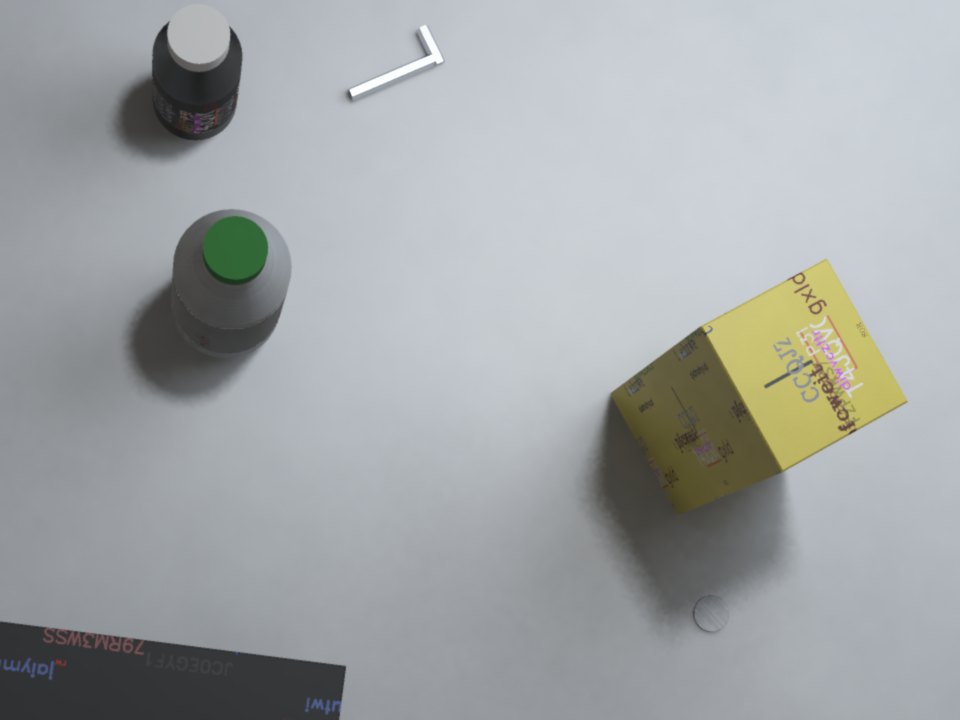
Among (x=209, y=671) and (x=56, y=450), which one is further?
(x=56, y=450)

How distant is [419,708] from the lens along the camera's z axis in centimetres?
111.7

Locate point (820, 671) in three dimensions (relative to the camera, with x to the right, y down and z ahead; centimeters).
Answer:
(18.1, 16.5, 115.1)

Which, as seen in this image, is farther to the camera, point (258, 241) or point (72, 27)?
point (72, 27)

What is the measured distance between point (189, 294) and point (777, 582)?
0.354m

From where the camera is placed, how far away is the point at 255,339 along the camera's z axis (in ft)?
3.603

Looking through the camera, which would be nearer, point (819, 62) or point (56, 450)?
point (56, 450)

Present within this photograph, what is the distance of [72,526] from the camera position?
1.106m

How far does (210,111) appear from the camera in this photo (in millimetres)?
1100

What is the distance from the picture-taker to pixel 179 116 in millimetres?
1110

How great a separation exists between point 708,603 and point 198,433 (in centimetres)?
28.2

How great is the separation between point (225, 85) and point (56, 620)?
0.283 metres

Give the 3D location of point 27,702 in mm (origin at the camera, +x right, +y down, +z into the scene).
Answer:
(-186, 141, 894)

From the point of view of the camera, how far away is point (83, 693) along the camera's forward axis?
89.8cm

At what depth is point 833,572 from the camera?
116.1 centimetres

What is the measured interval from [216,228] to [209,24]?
0.360ft

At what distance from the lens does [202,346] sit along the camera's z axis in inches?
43.82
